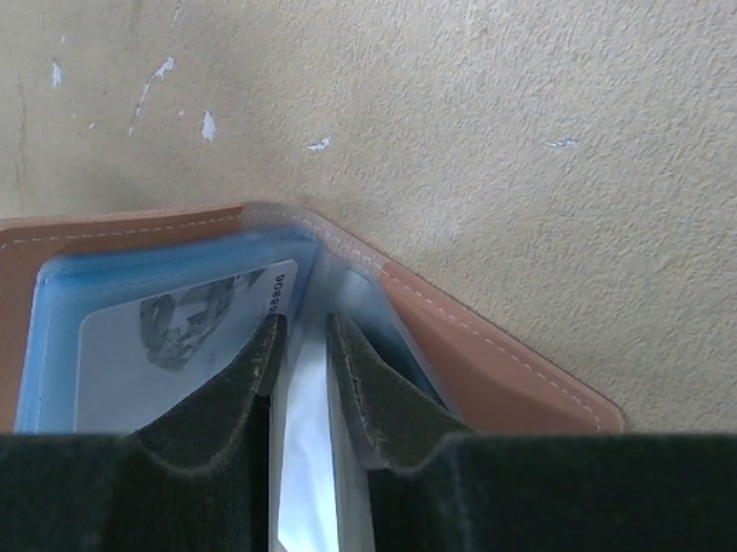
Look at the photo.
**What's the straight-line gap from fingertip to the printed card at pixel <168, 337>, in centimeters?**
3.7 cm

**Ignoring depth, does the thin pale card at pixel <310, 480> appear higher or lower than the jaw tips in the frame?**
Lower

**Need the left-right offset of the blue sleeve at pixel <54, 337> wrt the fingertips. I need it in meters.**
0.043 m left

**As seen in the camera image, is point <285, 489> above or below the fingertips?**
Below

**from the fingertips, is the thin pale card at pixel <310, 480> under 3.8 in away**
Yep

